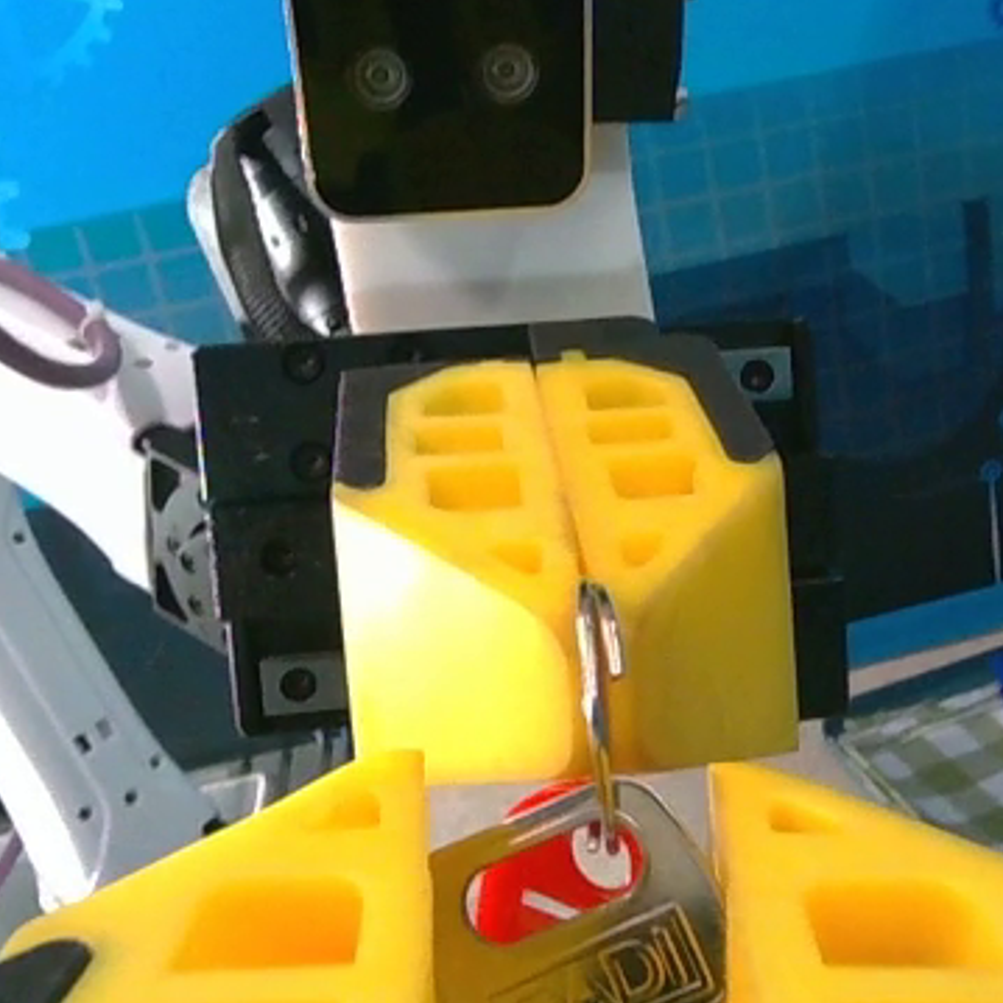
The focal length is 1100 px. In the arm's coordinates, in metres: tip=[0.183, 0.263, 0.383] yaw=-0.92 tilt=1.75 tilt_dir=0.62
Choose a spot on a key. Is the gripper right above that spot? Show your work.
Key: at (616, 990)
Spot straight below the gripper: (584, 822)
Error right in the image ≈ 0.001 m
Error up in the image ≈ -0.016 m
Image right, in the arm's axes = (cos(yaw), sin(yaw)) = (cos(-0.92), sin(-0.92)) = (0.606, -0.796)
Image up, in the arm's axes = (-sin(yaw), cos(yaw)) = (0.796, 0.606)
Move = error right × image right + error up × image up = 0.001 × (0.606, -0.796) + (-0.016) × (0.796, 0.606) = (-0.012, -0.010) m
New position = tip + move = (0.183, 0.263) + (-0.012, -0.010) = (0.171, 0.253) m
Distance to move = √((-0.012)² + (-0.010)²) = 0.016 m
Lined up (within 0.02 m)? 0.016 < 0.02, so yes
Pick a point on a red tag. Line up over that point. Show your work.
Red tag: at (560, 878)
Spot straight below the gripper: (584, 822)
Error right in the image ≈ -0.001 m
Error up in the image ≈ -0.010 m
Image right, in the arm's axes = (cos(yaw), sin(yaw)) = (cos(-0.92), sin(-0.92)) = (0.606, -0.796)
Image up, in the arm's axes = (-sin(yaw), cos(yaw)) = (0.796, 0.606)
Move = error right × image right + error up × image up = -0.001 × (0.606, -0.796) + (-0.010) × (0.796, 0.606) = (-0.009, -0.005) m
New position = tip + move = (0.183, 0.263) + (-0.009, -0.005) = (0.174, 0.258) m
Distance to move = √((-0.009)² + (-0.005)²) = 0.010 m
Lined up before the move (within 0.02 m)? 0.010 < 0.02, so yes
